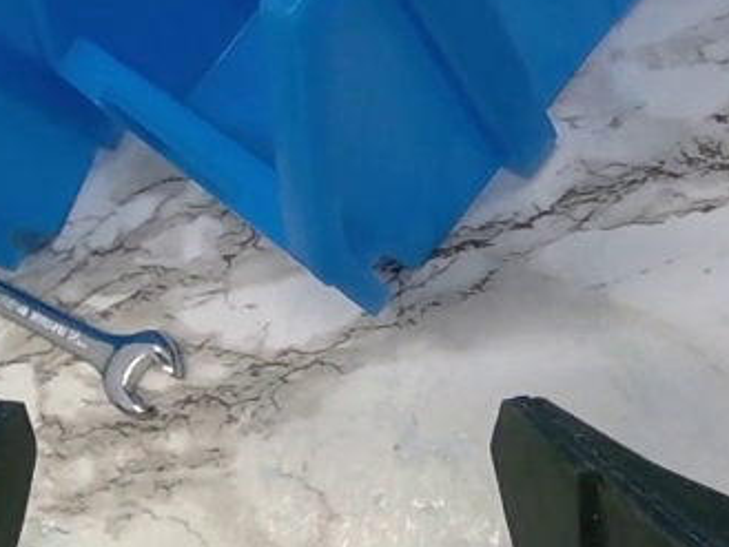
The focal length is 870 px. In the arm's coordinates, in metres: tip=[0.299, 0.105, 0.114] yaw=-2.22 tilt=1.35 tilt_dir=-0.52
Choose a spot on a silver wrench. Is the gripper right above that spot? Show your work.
Silver wrench: at (58, 337)
Spot straight below the gripper: (464, 523)
Offset right in the picture: about -0.147 m
Offset up in the picture: about 0.083 m
Picture right, in the arm's axes = (cos(yaw), sin(yaw)) = (cos(-2.22), sin(-2.22)) = (-0.605, -0.797)
Picture up, in the arm's axes = (-sin(yaw), cos(yaw)) = (0.797, -0.605)
Move = offset right * picture right + offset up * picture up = -0.147 * (-0.605, -0.797) + 0.083 * (0.797, -0.605) = (0.155, 0.067) m
Target = tip + move = (0.299, 0.105) + (0.155, 0.067) = (0.454, 0.172) m
Distance to move = sqrt(0.155^2 + 0.067^2) = 0.169 m
Lined up (within 0.02 m)? 0.169 >= 0.02, so no
